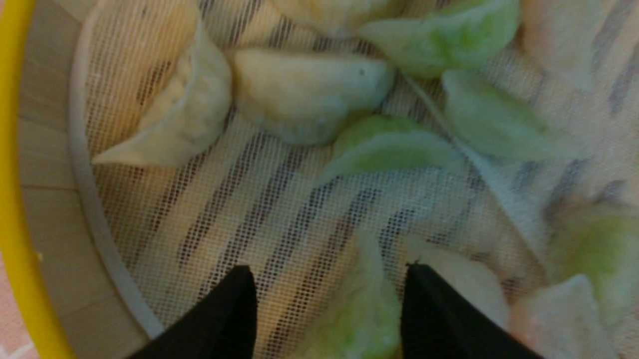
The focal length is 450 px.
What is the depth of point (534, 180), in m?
0.150
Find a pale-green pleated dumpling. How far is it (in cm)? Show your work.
Location: (302, 91)
Edges: (234, 93), (380, 103)
Apparent span = √((380 − 234)² + (103 − 93)²) = 146 px
Actual span ≈ 4.7 cm
Depth = focal length × actual span / apparent span = 450 × 4.7 / 146 = 14.5 cm
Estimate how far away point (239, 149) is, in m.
0.147
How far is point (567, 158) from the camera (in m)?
0.151
